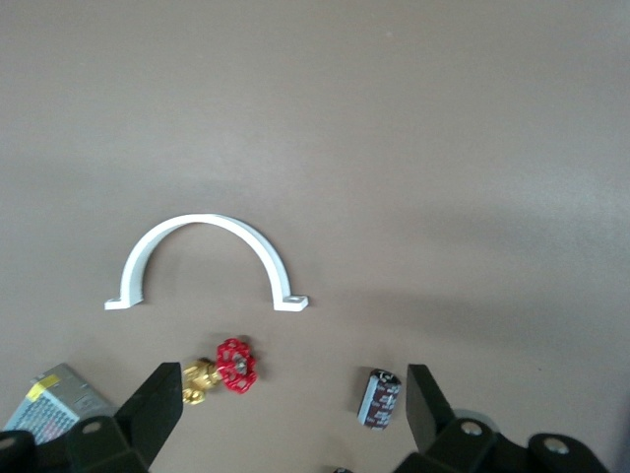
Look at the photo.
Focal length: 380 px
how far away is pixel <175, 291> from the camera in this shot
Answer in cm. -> 39.0 centimetres
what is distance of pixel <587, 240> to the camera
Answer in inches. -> 13.3 inches
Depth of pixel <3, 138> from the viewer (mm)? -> 392 millimetres
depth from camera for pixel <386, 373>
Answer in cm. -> 36.6 centimetres
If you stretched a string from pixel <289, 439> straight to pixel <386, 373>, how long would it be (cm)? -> 12.7 centimetres
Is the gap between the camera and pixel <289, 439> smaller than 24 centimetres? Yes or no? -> No
